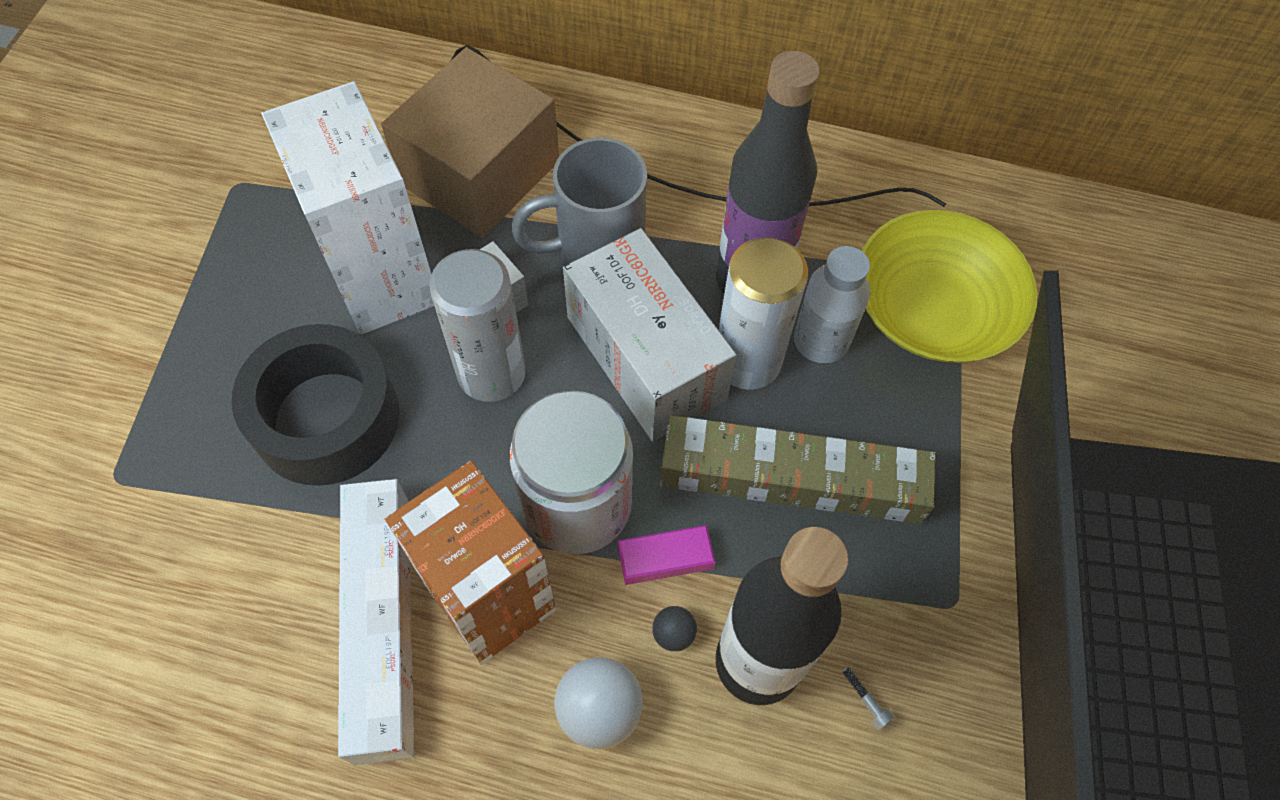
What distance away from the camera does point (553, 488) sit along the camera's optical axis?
629mm

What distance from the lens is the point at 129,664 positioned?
27.10 inches

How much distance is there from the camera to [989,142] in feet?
3.776

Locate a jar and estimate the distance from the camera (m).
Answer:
(573, 471), 0.634 m

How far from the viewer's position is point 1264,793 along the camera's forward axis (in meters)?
0.652

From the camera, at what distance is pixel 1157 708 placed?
675 mm

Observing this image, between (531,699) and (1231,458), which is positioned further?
(1231,458)

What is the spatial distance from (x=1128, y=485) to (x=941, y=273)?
21.9 cm

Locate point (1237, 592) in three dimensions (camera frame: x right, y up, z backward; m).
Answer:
(0.418, -0.135, -0.711)

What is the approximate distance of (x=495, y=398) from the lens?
2.531 ft

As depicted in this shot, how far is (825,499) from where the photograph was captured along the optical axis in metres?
0.726

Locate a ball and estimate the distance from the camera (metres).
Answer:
(674,628), 0.675 metres

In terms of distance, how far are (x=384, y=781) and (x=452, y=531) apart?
7.33 inches

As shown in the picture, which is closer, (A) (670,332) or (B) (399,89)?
(A) (670,332)

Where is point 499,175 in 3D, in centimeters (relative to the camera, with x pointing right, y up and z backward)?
(-11.2, 17.9, -81.2)

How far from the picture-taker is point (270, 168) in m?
0.878

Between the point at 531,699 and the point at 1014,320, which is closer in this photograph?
the point at 531,699

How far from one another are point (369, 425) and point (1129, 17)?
2.622 feet

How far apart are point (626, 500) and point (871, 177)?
388 millimetres
